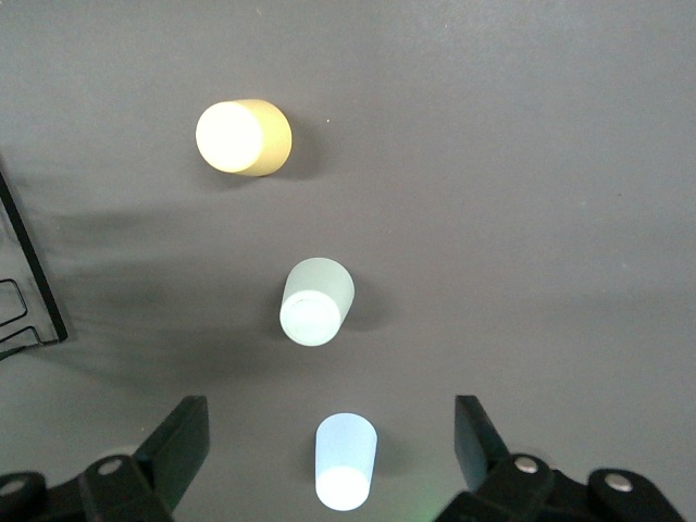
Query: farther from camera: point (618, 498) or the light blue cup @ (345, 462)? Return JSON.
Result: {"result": "light blue cup @ (345, 462)"}
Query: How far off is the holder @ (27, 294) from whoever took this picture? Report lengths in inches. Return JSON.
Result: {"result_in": 18.9}
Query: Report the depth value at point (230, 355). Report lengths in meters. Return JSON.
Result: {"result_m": 0.497}
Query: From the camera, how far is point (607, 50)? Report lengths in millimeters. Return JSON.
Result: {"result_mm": 397}
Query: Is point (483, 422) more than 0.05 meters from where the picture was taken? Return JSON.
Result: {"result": true}
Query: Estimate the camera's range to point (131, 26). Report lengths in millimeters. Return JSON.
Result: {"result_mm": 401}
